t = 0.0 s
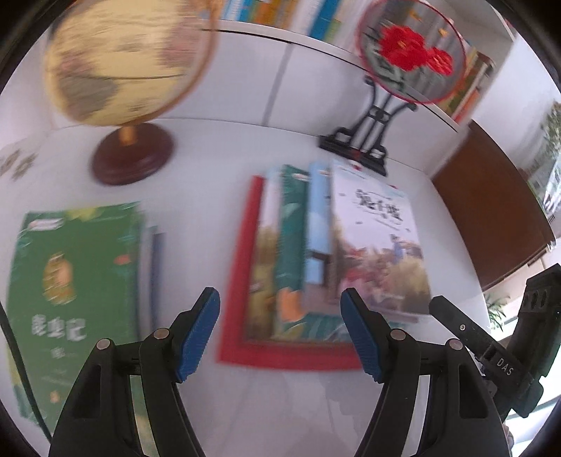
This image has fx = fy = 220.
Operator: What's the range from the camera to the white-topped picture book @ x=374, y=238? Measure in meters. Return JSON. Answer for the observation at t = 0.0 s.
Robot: {"answer_m": 0.252}
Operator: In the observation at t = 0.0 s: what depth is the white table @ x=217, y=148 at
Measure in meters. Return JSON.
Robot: {"answer_m": 0.300}
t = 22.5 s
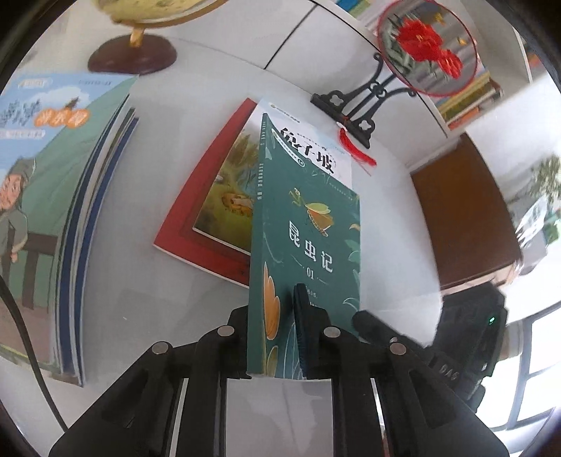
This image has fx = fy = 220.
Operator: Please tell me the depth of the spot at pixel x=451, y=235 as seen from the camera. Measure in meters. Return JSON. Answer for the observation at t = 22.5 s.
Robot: {"answer_m": 0.426}
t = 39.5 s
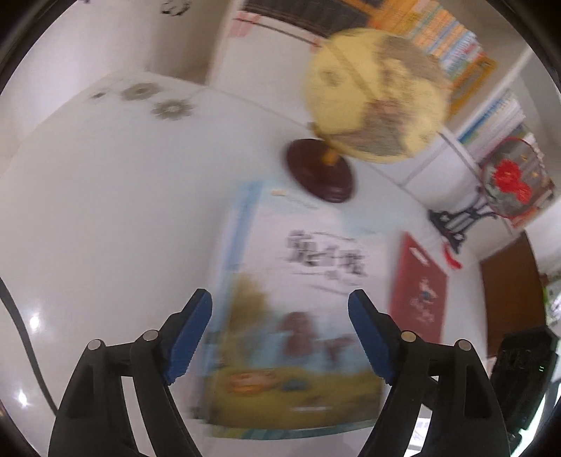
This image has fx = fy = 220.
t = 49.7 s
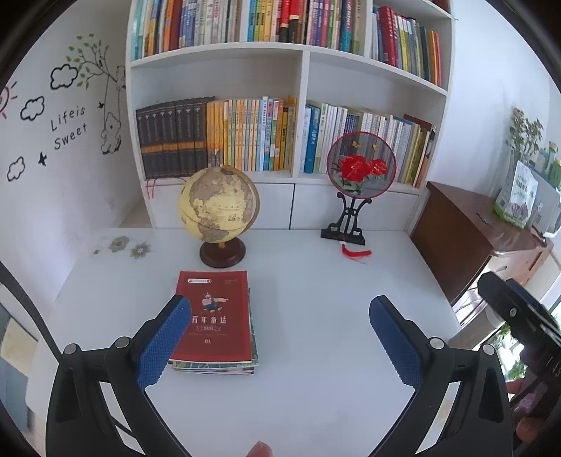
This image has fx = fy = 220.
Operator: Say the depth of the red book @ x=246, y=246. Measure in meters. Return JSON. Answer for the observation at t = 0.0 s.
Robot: {"answer_m": 0.218}
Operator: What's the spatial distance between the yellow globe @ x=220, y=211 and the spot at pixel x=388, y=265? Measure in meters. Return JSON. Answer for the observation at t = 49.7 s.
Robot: {"answer_m": 0.547}
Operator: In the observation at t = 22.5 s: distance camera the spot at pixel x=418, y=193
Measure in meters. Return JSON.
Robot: {"answer_m": 0.542}
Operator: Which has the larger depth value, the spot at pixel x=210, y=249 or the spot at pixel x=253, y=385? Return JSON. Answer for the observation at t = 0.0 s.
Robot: {"answer": "spot at pixel x=210, y=249"}
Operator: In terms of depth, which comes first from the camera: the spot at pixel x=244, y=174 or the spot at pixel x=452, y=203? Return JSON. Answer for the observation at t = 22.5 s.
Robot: {"answer": "spot at pixel x=244, y=174"}
